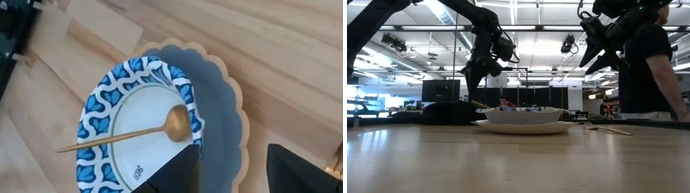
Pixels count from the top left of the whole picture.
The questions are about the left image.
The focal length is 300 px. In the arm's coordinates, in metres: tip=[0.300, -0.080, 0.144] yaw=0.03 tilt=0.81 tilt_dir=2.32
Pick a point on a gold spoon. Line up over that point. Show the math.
Gold spoon: at (140, 133)
Spot straight below the gripper: (333, 165)
Gap right in the picture: about -0.202 m
Gap up in the picture: about 0.039 m
Picture right, in the arm's axes = (cos(yaw), sin(yaw)) = (cos(0.03), sin(0.03)) = (1.000, 0.030)
Picture up, in the arm's axes = (-sin(yaw), cos(yaw)) = (-0.030, 1.000)
Move = gap right * picture right + gap up * picture up = -0.202 * (1.000, 0.030) + 0.039 * (-0.030, 1.000) = (-0.203, 0.033) m
Goal = tip + move = (0.300, -0.080) + (-0.203, 0.033) = (0.097, -0.047) m
Distance to move = sqrt((-0.203)^2 + 0.033^2) = 0.206 m
Lined up before the move (within 0.02 m)? 0.206 >= 0.02, so no
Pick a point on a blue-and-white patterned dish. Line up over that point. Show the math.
Blue-and-white patterned dish: at (108, 108)
Spot straight below the gripper: (333, 165)
Gap right in the picture: about -0.245 m
Gap up in the picture: about 0.070 m
Picture right, in the arm's axes = (cos(yaw), sin(yaw)) = (cos(0.03), sin(0.03)) = (1.000, 0.030)
Picture up, in the arm's axes = (-sin(yaw), cos(yaw)) = (-0.030, 1.000)
Move = gap right * picture right + gap up * picture up = -0.245 * (1.000, 0.030) + 0.070 * (-0.030, 1.000) = (-0.247, 0.063) m
Goal = tip + move = (0.300, -0.080) + (-0.247, 0.063) = (0.053, -0.017) m
Distance to move = sqrt((-0.247)^2 + 0.063^2) = 0.255 m
Lined up before the move (within 0.02 m)? 0.255 >= 0.02, so no
